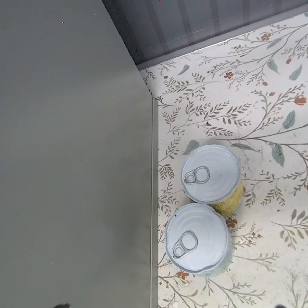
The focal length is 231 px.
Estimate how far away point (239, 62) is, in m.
0.41
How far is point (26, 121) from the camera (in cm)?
15.4
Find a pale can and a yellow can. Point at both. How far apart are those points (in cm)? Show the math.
Pale can: pixel (198, 237), depth: about 26.2 cm
Yellow can: pixel (210, 173), depth: about 28.6 cm
Gap in the image plane: about 7.2 cm
Depth gap = 28.6 - 26.2 = 2.4 cm
Distance = sqrt(gap in the image plane^2 + depth gap^2) = sqrt(7.2^2 + 2.4^2) = 7.6 cm
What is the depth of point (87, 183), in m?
0.21
